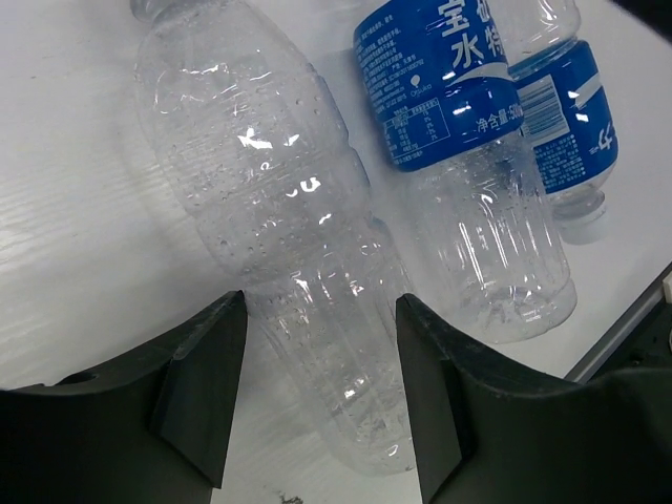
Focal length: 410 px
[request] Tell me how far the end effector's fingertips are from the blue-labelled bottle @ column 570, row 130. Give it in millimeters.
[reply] 158
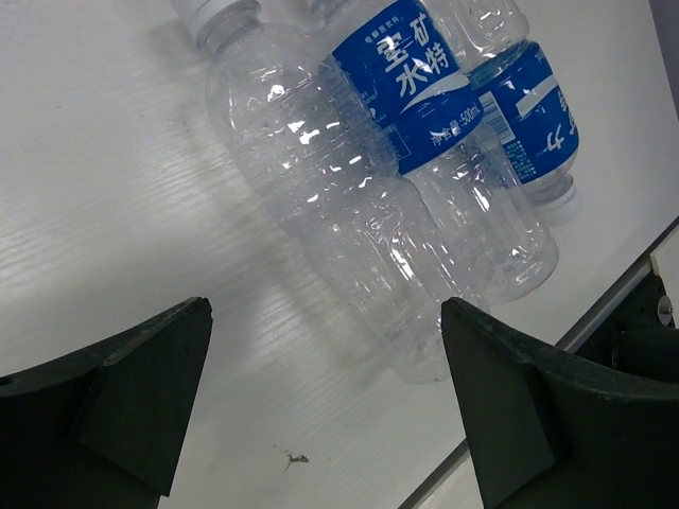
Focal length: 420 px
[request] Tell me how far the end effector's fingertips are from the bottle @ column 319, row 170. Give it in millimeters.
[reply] 87
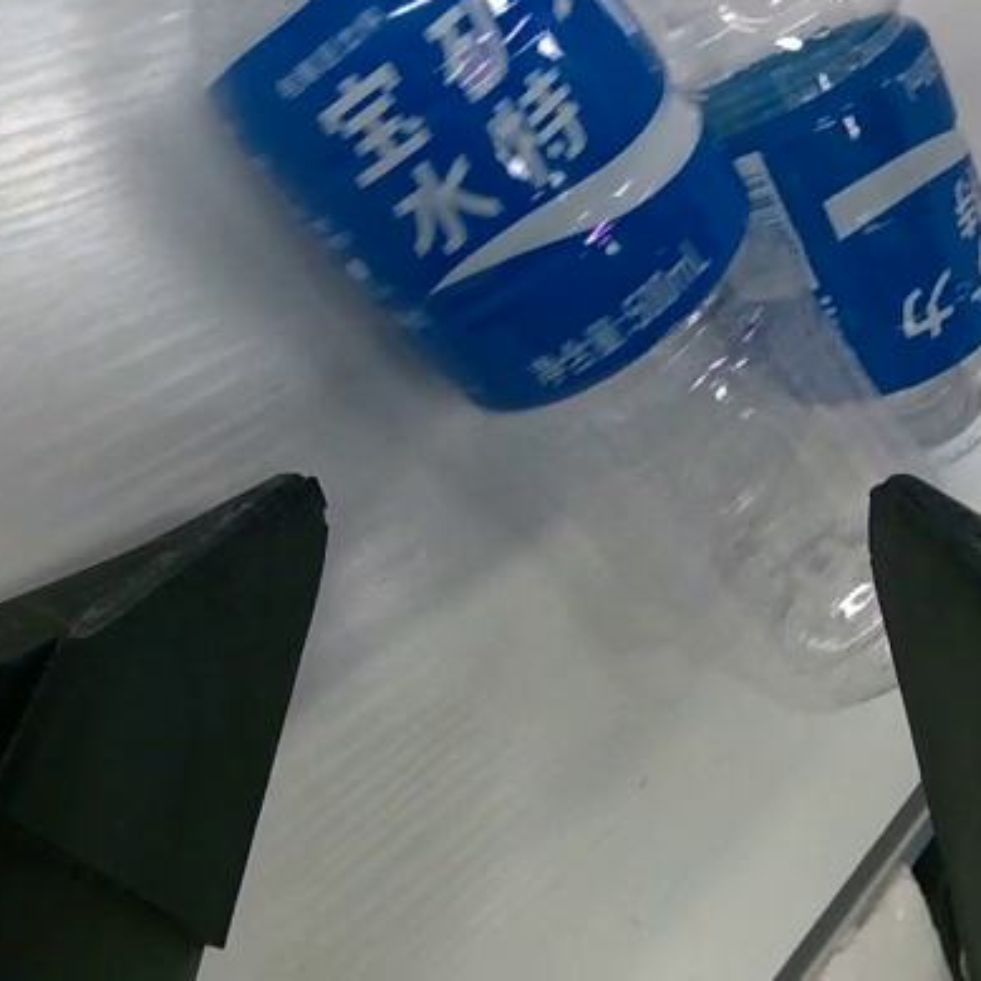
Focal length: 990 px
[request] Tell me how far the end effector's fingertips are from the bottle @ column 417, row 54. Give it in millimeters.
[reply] 67
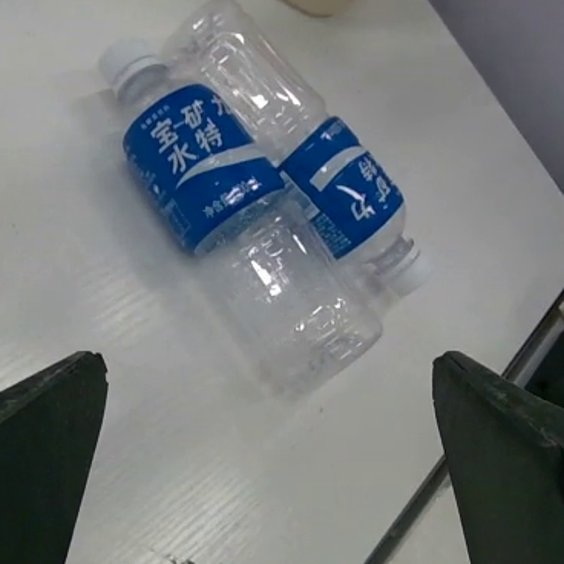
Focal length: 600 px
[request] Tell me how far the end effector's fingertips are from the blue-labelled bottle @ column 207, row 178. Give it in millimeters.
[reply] 164
